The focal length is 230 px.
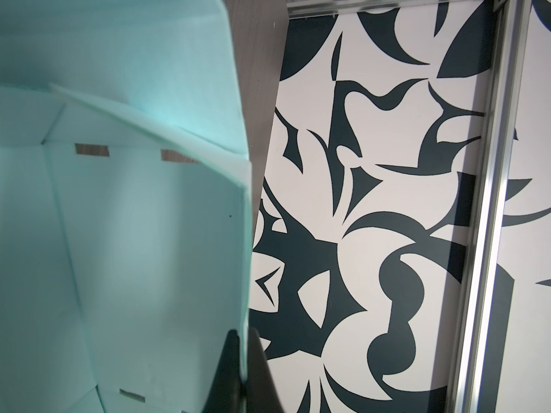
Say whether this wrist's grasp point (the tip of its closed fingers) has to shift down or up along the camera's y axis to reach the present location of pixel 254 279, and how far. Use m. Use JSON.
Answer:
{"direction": "down", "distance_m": 0.110}

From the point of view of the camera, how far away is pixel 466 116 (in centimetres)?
49.2

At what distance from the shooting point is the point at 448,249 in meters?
0.484

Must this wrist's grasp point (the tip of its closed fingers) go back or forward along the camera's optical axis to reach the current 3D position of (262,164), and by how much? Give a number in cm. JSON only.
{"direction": "forward", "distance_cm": 38.9}

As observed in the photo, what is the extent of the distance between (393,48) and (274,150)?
1.014 ft

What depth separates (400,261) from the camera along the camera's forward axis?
19.59 inches

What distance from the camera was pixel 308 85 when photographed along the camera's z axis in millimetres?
549

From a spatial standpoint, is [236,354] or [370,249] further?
[370,249]

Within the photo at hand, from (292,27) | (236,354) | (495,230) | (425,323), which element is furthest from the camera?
(292,27)

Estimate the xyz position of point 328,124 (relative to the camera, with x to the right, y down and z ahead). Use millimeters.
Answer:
(112, -170, 538)

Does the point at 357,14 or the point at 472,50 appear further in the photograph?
the point at 357,14

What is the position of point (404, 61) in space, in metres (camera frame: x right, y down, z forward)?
(0.258, -0.277, 0.520)

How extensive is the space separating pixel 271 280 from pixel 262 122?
323 millimetres

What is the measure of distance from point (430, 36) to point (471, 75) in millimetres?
107

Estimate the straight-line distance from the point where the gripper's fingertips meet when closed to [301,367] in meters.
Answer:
0.509

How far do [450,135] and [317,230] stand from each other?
299 millimetres

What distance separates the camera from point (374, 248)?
1.664 feet

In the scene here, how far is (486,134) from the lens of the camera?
0.471m

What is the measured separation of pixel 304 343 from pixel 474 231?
375 mm

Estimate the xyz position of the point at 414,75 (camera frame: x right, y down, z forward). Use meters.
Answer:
(0.274, -0.248, 0.514)

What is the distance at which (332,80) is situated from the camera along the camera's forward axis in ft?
1.780

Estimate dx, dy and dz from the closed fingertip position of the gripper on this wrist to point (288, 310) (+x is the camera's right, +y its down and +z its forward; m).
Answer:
(0.041, 0.168, 0.432)

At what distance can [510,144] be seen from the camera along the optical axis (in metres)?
0.449

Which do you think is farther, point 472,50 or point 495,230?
point 472,50

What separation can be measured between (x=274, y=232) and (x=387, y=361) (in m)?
0.323

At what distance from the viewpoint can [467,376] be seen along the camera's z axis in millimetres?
437

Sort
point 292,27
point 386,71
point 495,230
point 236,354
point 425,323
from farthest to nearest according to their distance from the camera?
point 292,27 → point 386,71 → point 425,323 → point 495,230 → point 236,354
